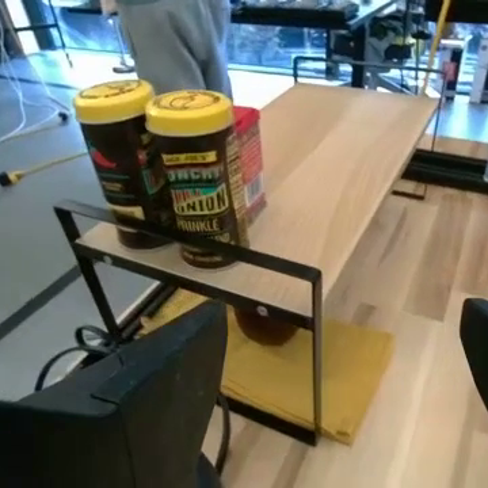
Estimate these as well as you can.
**Question:** Suppose the yellow cloth at (267, 370) doesn't move. Would the yellow-lidded spice jar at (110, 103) have to travel farther from the camera or closer to the camera to reach it?
**Answer:** farther

**Question:** Is the gripper to the right or left of the yellow-lidded spice jar in the image?
**Answer:** right

**Question:** When the yellow-lidded spice jar is moved to the yellow cloth at (267, 370), does it go right or left in the photo?
**Answer:** right

**Question:** Up or down in the image: which way must the yellow cloth at (267, 370) move to reach the yellow-lidded spice jar?
**Answer:** up

